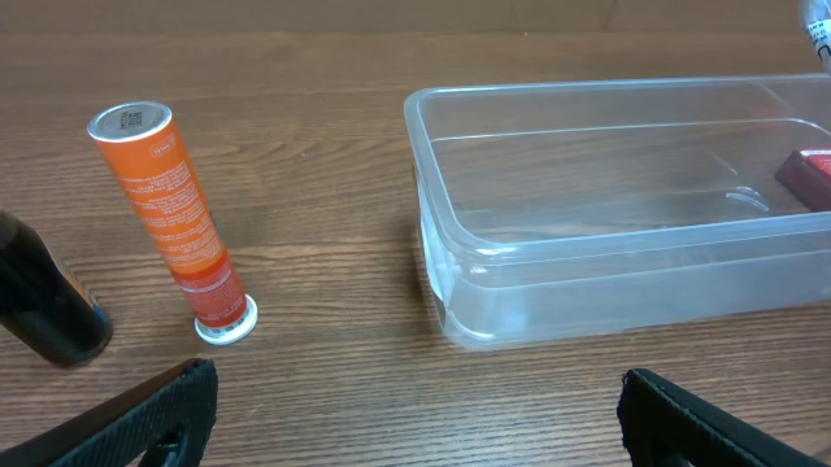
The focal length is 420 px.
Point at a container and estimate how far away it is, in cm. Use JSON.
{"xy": [613, 221], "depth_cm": 32.4}
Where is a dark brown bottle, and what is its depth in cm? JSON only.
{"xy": [53, 315], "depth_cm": 20.1}
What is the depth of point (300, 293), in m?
0.264
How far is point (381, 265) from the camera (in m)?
0.284
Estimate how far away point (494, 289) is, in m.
0.200
